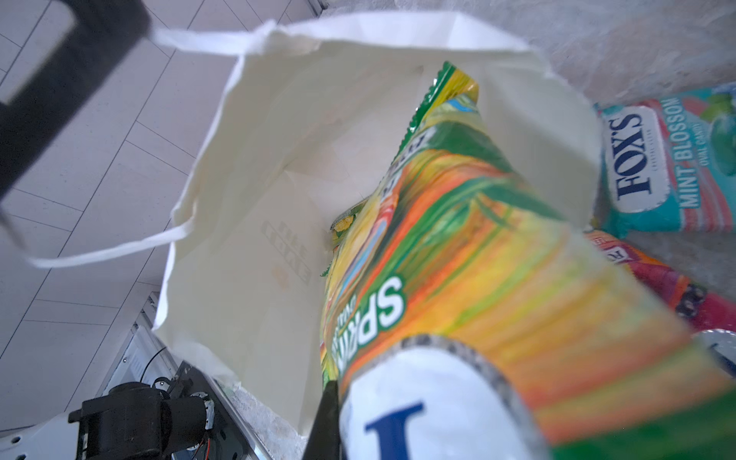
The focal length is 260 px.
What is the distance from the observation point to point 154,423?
1.034ft

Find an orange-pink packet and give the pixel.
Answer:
[656, 287]

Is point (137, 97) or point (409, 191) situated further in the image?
point (137, 97)

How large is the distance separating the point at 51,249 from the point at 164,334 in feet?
1.731

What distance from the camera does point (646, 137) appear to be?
0.216 metres

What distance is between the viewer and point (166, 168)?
0.516 meters

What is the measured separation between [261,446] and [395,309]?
0.386 m

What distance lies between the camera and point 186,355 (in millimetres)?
136

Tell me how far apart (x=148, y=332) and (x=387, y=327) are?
663 millimetres

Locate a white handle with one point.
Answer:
(112, 250)

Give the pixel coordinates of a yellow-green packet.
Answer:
(458, 239)

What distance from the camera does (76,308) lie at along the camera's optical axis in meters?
0.491

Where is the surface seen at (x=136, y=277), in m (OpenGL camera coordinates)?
(-0.461, -0.058, -0.548)

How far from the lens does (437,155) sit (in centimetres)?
7.7

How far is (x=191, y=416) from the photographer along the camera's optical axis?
0.359 meters

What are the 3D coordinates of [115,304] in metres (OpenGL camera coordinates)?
(-0.496, -0.109, -0.537)

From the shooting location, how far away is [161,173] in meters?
0.514

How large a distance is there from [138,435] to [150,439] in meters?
0.014

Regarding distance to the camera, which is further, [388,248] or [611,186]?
[611,186]

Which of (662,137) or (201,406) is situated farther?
(201,406)
